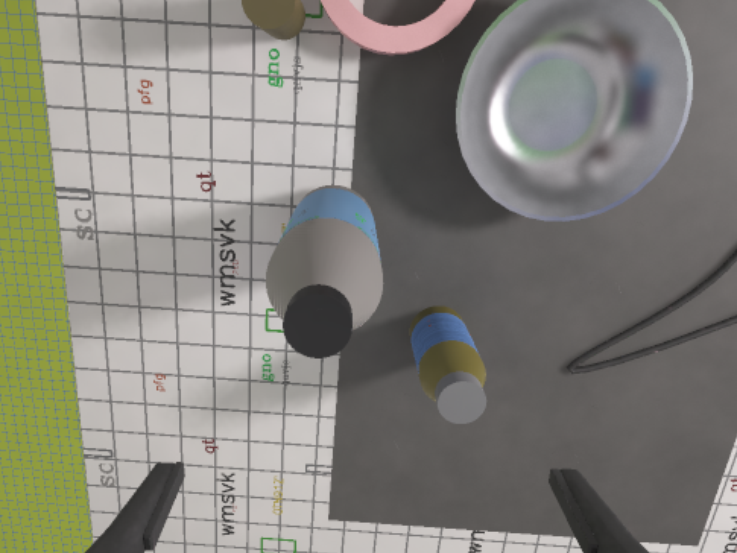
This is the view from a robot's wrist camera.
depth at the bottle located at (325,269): 263 mm.
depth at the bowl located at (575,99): 399 mm.
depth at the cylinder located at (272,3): 316 mm.
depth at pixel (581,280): 444 mm.
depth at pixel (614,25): 372 mm.
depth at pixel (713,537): 524 mm.
